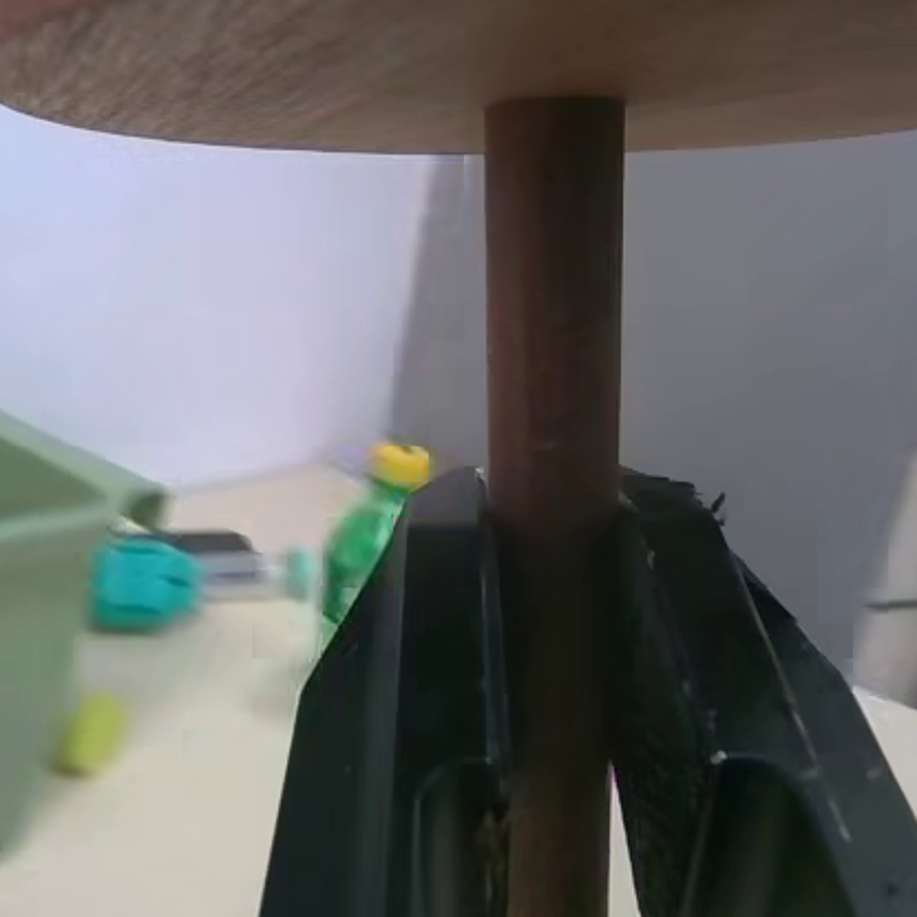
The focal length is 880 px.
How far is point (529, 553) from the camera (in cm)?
7.9
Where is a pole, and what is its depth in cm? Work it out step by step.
Pixel: (553, 436)
Endpoints: (493, 518), (610, 518)
Size in pixels = 610 - 493 = 117 px
Actual size: about 1.1 cm
Depth = focal length * actual size / size in pixels = 880 * 1.1 / 117 = 8.3 cm
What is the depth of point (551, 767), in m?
0.082
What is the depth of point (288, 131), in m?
0.092
